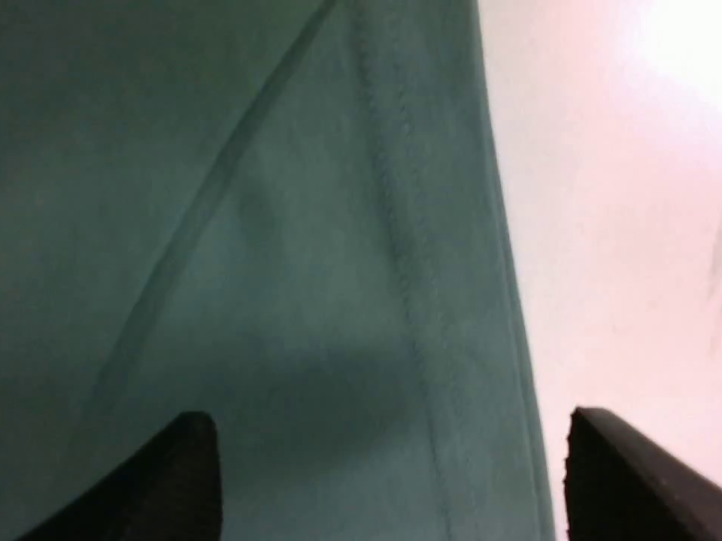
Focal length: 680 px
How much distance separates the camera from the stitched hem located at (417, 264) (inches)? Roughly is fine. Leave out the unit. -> 6
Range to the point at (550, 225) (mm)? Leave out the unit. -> 145
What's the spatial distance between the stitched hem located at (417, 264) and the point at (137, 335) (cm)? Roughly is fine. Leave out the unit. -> 6
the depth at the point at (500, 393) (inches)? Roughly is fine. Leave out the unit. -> 6
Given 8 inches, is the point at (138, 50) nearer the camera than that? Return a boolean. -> True
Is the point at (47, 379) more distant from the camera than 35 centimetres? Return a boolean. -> False
